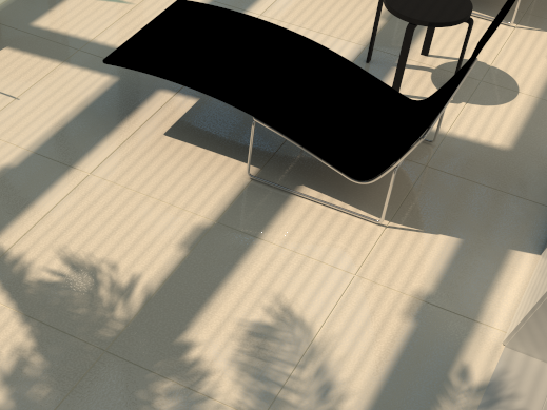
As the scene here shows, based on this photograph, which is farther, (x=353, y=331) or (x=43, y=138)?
(x=43, y=138)

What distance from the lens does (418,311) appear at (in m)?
4.70

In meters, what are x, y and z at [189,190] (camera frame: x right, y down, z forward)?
(-0.48, -0.08, 5.29)

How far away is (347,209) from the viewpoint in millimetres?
5265

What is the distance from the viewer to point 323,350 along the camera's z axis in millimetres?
4408

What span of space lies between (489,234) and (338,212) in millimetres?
830

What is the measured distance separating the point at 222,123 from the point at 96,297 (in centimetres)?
173

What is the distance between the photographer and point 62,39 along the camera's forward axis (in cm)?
647

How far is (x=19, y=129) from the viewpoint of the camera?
18.3ft

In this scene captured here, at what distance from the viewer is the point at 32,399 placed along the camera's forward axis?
13.0 ft

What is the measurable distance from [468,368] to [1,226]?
2.52 meters

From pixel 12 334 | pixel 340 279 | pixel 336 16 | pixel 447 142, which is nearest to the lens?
pixel 12 334

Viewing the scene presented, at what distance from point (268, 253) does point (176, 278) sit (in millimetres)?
534

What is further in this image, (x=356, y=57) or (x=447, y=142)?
(x=356, y=57)

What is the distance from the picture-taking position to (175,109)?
5.93 meters

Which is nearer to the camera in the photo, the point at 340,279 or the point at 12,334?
the point at 12,334

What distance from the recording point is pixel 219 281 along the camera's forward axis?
4.71 meters

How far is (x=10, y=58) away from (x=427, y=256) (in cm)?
309

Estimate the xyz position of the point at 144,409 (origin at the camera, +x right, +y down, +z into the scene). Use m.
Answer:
(-0.57, 0.90, 3.99)

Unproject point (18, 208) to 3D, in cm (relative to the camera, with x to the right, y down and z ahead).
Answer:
(-140, 1, 500)

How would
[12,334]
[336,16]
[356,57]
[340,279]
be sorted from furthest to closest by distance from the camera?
[336,16], [356,57], [340,279], [12,334]

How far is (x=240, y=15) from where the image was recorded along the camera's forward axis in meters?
5.96

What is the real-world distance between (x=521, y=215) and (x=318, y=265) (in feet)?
4.22
